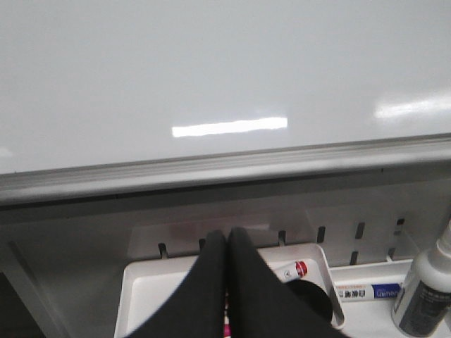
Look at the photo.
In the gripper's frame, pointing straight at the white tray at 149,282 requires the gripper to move down.
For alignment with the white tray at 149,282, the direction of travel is left.
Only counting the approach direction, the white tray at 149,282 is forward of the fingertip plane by 19.6 centimeters.
